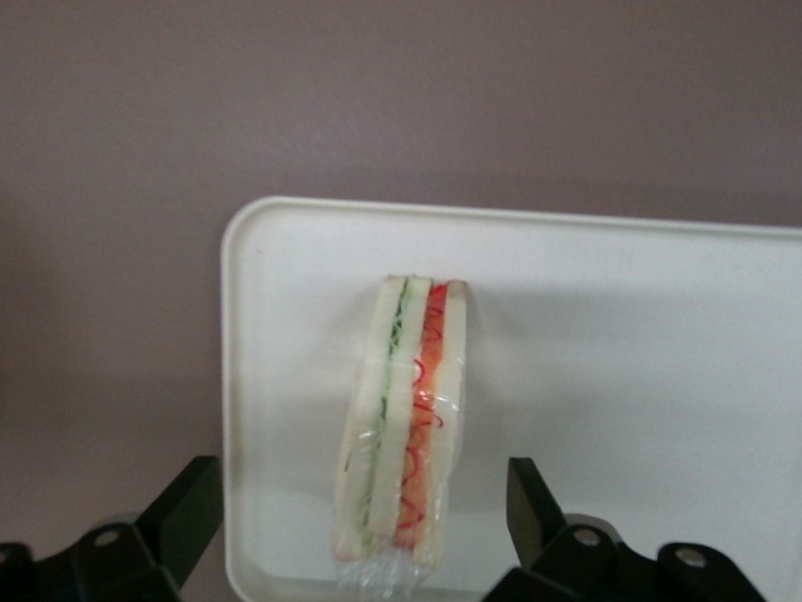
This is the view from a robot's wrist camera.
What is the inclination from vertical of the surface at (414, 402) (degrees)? 58
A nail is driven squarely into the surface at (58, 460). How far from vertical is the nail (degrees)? 0
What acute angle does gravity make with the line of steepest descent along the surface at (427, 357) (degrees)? 36
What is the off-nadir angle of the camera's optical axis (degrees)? 10
